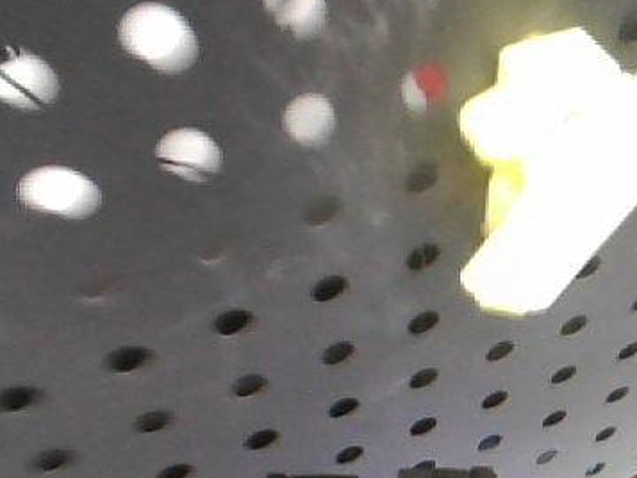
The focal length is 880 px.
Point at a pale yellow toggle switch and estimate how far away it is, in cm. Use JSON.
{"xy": [568, 154], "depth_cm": 12.7}
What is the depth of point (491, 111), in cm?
12.8
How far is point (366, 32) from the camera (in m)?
0.12
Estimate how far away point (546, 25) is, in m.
0.13
